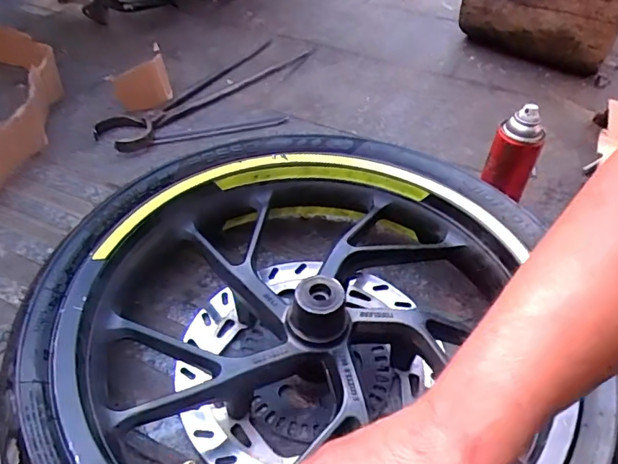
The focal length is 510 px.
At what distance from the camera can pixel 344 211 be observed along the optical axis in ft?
2.24

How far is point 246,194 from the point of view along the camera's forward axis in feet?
2.06

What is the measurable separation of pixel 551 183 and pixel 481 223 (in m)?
0.32

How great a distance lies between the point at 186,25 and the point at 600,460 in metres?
1.18

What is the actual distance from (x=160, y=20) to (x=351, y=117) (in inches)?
21.49

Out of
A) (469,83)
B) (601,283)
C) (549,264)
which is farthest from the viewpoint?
(469,83)

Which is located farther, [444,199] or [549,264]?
[444,199]

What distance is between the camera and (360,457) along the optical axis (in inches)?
10.10

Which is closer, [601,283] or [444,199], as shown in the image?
[601,283]

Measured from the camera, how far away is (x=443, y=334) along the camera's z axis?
1.655ft

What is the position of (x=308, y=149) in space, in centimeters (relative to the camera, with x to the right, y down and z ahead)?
(0.0, -10.5, 65.1)

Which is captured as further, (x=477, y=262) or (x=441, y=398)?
(x=477, y=262)

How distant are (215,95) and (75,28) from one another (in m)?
0.46

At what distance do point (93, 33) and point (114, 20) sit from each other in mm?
57

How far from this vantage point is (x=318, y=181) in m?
0.64

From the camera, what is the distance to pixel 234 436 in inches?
19.47

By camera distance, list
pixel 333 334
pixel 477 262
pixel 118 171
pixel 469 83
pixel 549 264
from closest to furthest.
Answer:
1. pixel 549 264
2. pixel 333 334
3. pixel 477 262
4. pixel 118 171
5. pixel 469 83

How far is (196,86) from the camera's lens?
1022mm

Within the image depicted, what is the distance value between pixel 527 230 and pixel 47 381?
1.555 feet

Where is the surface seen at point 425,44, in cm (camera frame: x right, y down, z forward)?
(27.5, -44.3, 120.8)

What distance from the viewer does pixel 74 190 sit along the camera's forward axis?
74.9cm

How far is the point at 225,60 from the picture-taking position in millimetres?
1095

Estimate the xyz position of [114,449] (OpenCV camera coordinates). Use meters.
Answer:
(-0.152, 0.170, 0.399)
